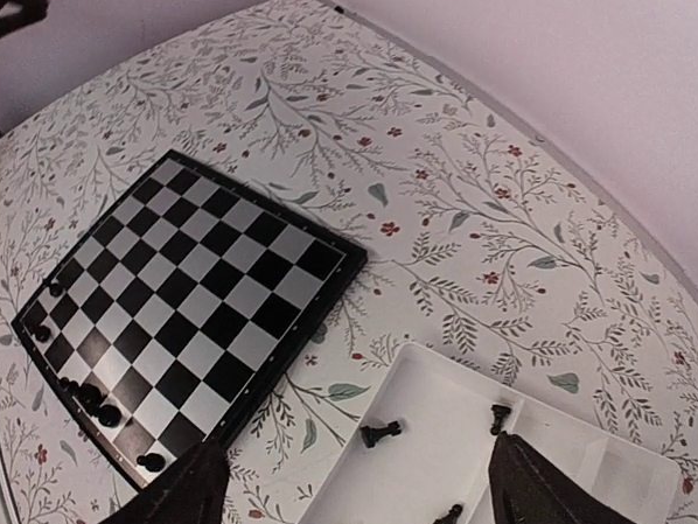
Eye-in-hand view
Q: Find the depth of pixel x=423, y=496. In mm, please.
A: 257mm
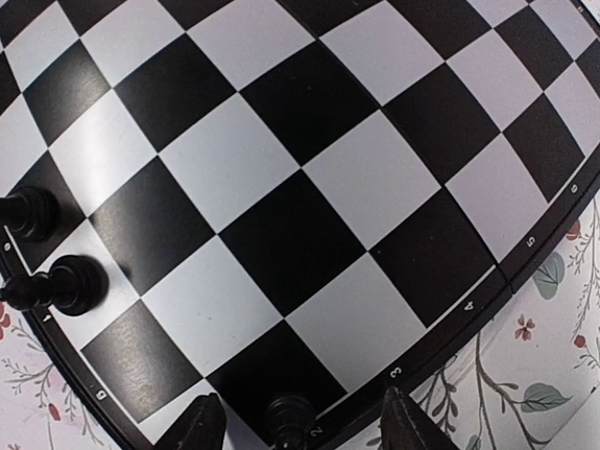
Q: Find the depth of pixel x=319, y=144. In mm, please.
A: 105mm
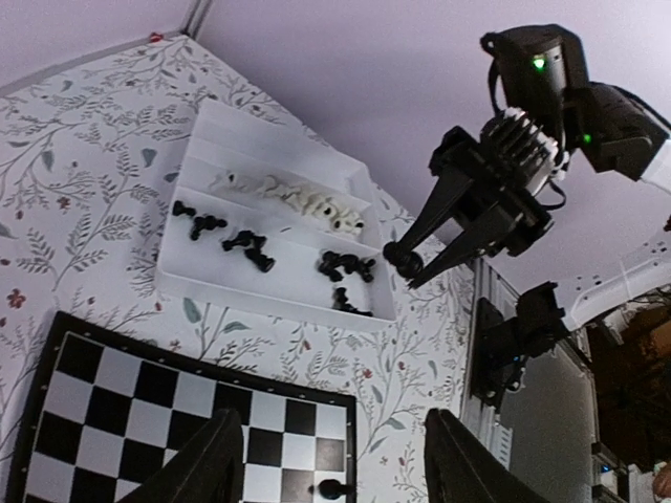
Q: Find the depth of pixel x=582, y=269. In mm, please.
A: 625mm
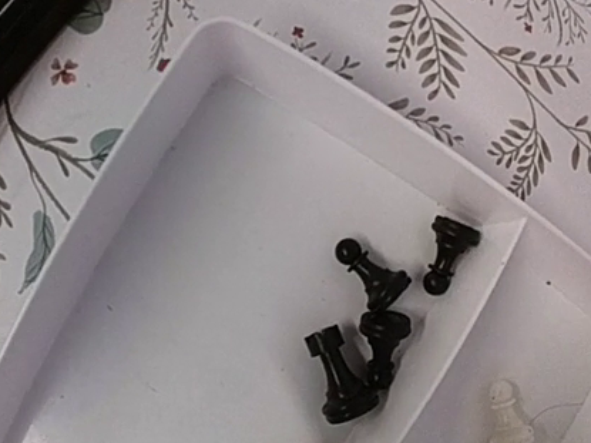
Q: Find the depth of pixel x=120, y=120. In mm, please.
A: 149mm
